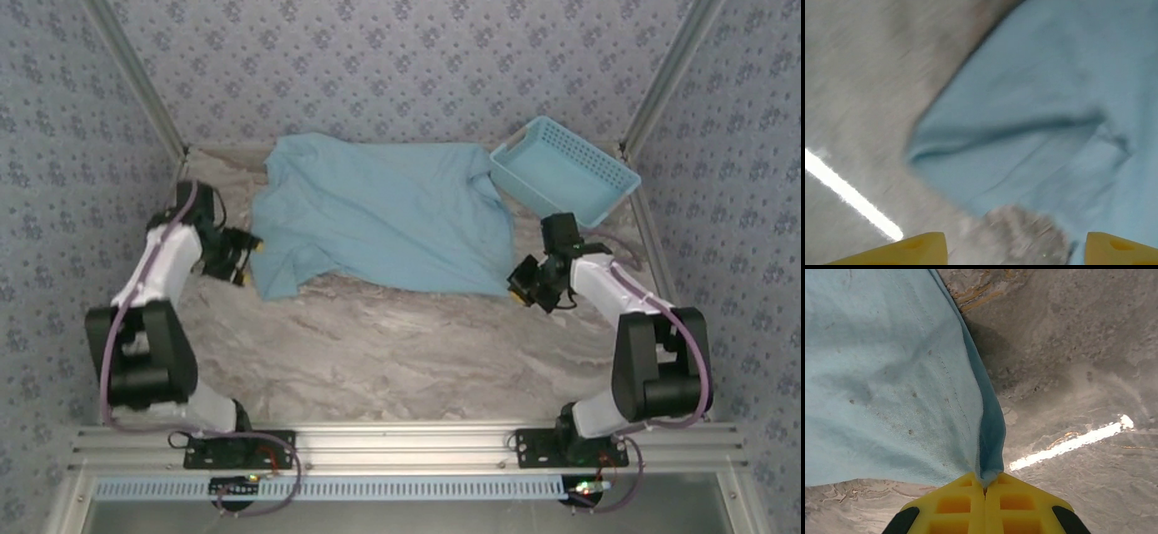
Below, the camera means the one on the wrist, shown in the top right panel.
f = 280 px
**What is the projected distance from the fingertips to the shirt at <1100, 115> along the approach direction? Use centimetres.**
13

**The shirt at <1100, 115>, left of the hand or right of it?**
right

